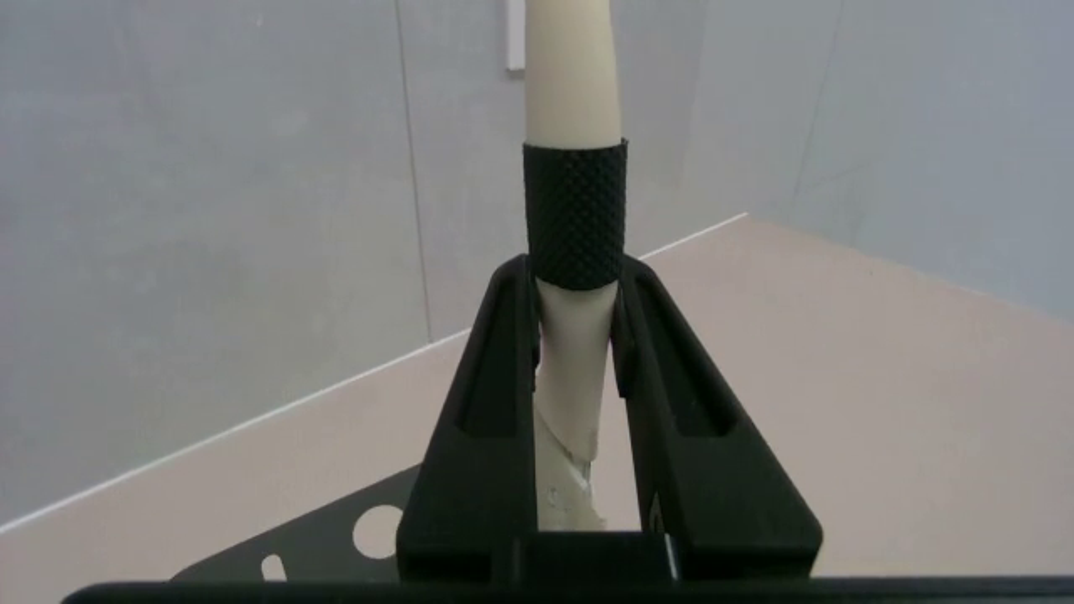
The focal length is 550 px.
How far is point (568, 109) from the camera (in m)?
0.087
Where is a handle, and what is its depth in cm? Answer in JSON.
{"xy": [571, 200], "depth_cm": 9.1}
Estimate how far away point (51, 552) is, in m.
0.355
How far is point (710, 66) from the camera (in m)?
0.583
